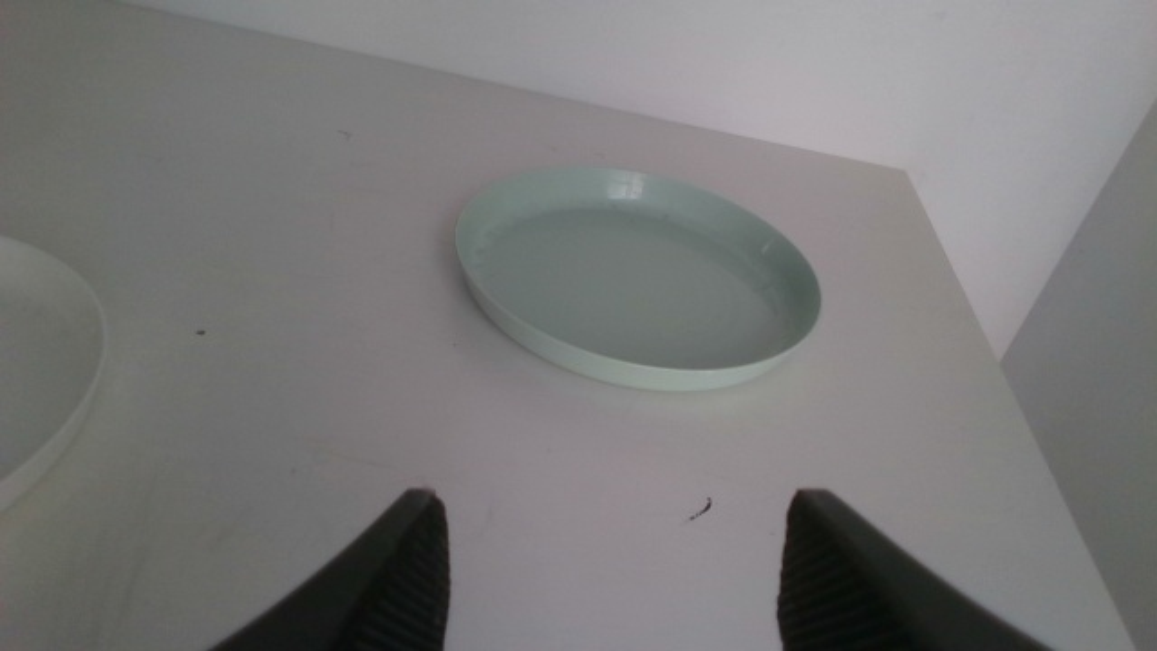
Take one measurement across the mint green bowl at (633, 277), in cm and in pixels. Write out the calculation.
True size ≈ 18.0 cm
Edge pixels: (455, 243), (817, 316)
Size in pixels = sqrt((817 - 455)^2 + (316 - 243)^2) = 369 px
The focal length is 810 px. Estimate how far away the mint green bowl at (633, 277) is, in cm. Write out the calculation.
Depth = focal length * true size / size in pixels = 810 * 18.0 / 369 = 39.5 cm
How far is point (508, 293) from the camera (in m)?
0.395
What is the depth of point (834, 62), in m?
0.580
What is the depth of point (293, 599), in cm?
8.3
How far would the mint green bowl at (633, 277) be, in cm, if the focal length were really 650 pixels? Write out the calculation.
Depth = focal length * true size / size in pixels = 650 * 18.0 / 369 = 31.7 cm
